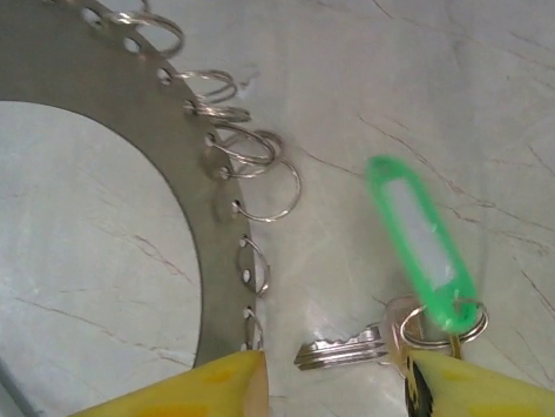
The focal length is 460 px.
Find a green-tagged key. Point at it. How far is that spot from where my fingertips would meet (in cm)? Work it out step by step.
Where the fingertips would meet: at (335, 375), depth ≈ 9.3 cm
Green-tagged key: at (431, 259), depth ≈ 12.3 cm
Ahead = object depth − fingertip depth = 12.3 − 9.3 = 3.0 cm
Right of the fingertips ≈ 2.6 cm
Down from the fingertips ≈ -2.0 cm
Straight-line distance = √(ahead² + right² + down²) = √(3.0² + 2.6² + (-2.0)²) = 4.4 cm
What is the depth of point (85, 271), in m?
0.19
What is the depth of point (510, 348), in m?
0.12
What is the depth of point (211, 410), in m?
0.07
